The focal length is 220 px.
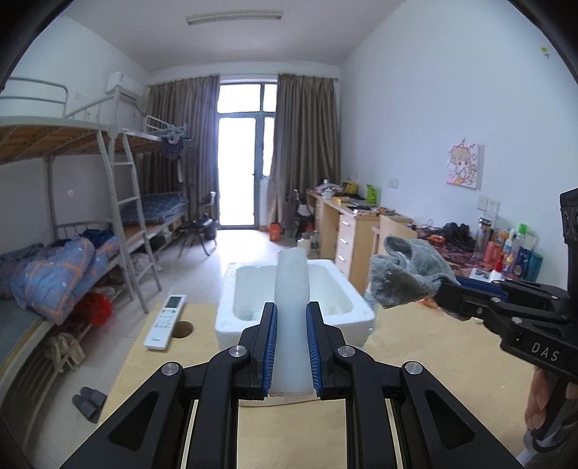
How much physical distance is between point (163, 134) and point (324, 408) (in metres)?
2.962

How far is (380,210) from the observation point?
1789 mm

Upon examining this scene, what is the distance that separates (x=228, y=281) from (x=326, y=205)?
2314mm

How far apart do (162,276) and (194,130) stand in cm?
235.6

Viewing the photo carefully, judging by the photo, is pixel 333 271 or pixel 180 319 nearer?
pixel 333 271

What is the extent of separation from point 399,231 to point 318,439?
100.2 centimetres

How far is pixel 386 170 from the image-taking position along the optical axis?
2.063 m

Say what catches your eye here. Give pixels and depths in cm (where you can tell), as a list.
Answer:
- white foam box (343, 325)
- table (415, 346): 38.0 cm
- cloth (404, 274): 11.9 cm
- white remote (165, 321): 39.6 cm

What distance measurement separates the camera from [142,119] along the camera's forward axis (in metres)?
2.691

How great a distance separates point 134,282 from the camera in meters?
1.375

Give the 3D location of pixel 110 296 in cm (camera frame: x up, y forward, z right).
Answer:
(-38.8, 141.9, -155.3)

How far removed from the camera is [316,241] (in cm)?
280.4

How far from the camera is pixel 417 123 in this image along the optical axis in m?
1.441

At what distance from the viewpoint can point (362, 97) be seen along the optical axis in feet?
7.675

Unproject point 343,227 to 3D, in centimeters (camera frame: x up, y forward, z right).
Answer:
(21.4, 193.1, 46.7)

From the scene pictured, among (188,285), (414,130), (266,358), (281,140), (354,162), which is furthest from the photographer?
(281,140)

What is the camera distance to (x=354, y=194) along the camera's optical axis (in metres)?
2.787

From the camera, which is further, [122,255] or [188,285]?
[188,285]
